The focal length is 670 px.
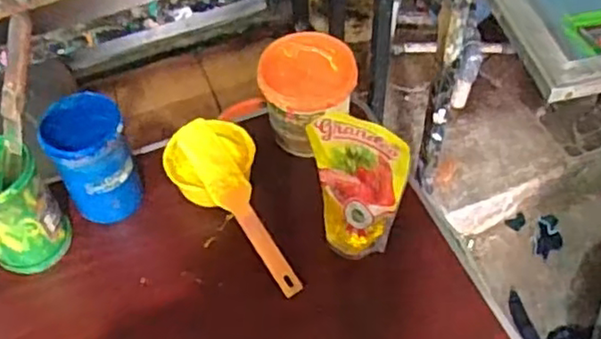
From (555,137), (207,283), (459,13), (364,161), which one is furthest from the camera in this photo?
(555,137)

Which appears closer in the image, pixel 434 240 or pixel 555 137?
pixel 434 240

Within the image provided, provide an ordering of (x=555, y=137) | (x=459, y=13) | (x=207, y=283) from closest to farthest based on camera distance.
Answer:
(x=207, y=283), (x=459, y=13), (x=555, y=137)

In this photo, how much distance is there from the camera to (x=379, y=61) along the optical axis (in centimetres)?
131.5

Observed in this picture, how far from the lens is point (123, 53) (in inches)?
74.06

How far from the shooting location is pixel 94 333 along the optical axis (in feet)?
2.629

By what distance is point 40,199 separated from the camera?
773 millimetres

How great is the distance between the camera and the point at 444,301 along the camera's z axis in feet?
2.593

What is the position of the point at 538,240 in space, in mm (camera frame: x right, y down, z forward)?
(567, 169, 1606)

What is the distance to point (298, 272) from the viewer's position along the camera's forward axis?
2.686 ft

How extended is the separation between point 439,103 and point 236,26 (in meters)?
0.957

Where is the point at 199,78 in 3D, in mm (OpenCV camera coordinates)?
(-271, -242, 1785)

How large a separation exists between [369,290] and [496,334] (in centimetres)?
15.1

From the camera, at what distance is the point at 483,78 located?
1.685 m

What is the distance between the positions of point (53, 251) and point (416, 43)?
1180mm

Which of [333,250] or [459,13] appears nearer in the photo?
[333,250]

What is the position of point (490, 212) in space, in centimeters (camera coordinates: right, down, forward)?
(45.0, 10.2, 159.1)

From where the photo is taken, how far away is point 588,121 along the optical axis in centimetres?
164.6

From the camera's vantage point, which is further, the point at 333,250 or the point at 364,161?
the point at 333,250

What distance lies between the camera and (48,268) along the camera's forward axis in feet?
2.716

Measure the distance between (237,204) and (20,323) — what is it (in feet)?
0.965

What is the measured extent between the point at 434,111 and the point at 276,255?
1.502ft

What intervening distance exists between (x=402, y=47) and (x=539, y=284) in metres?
0.678
